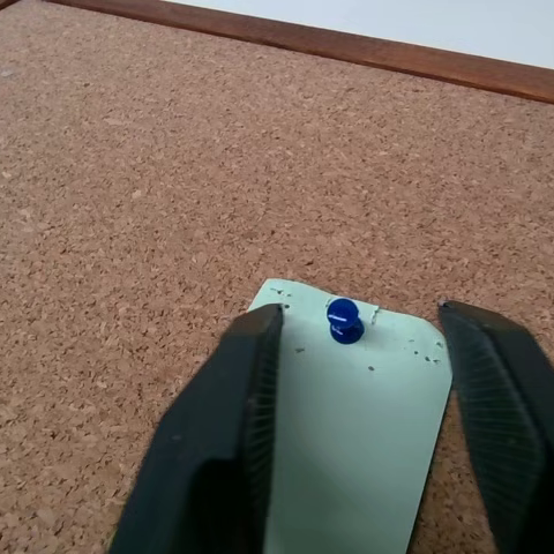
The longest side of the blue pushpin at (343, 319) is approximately 0.01 m.
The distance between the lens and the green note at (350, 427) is 0.09 m.
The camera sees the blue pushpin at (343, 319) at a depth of 0.11 m.
